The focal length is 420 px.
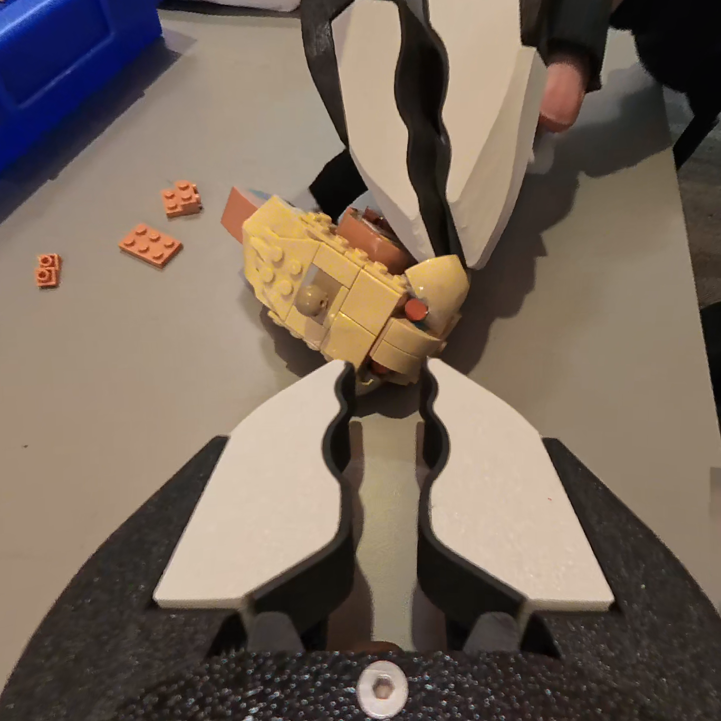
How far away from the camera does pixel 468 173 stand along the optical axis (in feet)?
0.414

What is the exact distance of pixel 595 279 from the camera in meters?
0.210

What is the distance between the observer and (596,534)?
0.219 feet

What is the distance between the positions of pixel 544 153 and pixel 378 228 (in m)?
0.065

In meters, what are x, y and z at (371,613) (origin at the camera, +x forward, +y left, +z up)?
(0.137, -0.004, -0.087)

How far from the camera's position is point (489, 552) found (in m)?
0.065

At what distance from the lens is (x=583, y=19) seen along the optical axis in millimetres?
130

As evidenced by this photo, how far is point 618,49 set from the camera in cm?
31.4

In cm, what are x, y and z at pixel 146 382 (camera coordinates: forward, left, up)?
(18.2, 8.7, -1.1)

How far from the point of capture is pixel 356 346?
0.148 metres

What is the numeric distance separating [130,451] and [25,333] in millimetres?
76

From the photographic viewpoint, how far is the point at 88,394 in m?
0.180

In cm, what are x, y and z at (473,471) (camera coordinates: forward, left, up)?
(8.1, -2.3, -2.3)

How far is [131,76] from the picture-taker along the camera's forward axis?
286mm

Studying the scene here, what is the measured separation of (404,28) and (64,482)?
19.2 cm

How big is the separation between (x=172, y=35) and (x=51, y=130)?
110mm
